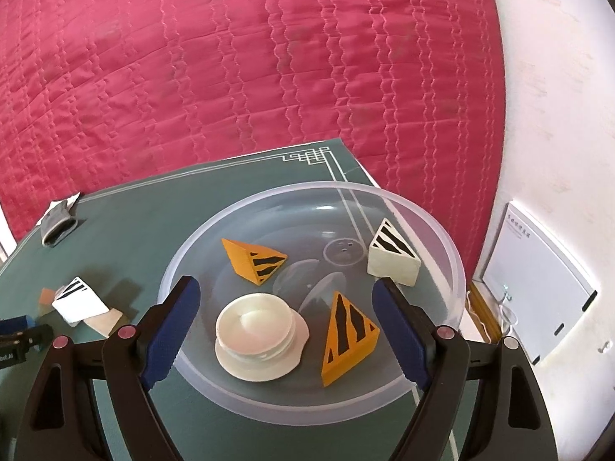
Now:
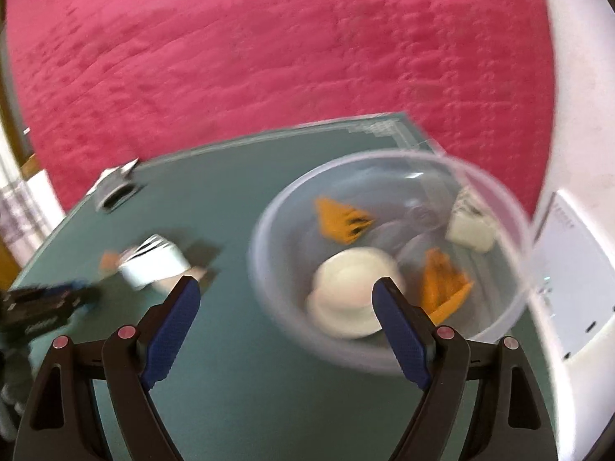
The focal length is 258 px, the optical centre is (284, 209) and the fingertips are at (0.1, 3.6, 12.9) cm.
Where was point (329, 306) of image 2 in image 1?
[229, 352]
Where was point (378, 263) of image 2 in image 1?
[277, 308]
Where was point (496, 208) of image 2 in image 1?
[424, 236]
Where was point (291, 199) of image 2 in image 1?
[203, 239]
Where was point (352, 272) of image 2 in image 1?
[251, 318]
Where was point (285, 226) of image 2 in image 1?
[196, 267]
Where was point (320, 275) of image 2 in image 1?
[221, 321]
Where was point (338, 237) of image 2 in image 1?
[248, 278]
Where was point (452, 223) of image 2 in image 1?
[372, 258]
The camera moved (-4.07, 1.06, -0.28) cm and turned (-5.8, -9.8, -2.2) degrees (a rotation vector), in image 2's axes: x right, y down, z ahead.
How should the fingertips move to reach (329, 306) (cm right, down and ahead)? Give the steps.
Match in image 1: (229, 352)
Lens distortion: too large to triangulate
Depth ~ 15.3 cm
Right of the camera ~ 2.9 cm
Down from the camera ~ 6.1 cm
Offset = (right, down, depth) - fingertips = (2.9, 6.1, 15.3) - (0.1, 3.6, 12.9) = (2.8, 2.5, 2.4) cm
Between the fingers? no
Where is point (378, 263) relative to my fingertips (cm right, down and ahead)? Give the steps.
Match in image 1: (277, 308)
Lens distortion: too large to triangulate
Depth ~ 16.2 cm
Right of the camera ~ 6.3 cm
Down from the camera ~ 3.6 cm
Offset = (right, down, depth) - fingertips = (6.3, 3.6, 16.2) - (0.1, 3.6, 12.9) = (6.2, 0.0, 3.3) cm
Between the fingers? no
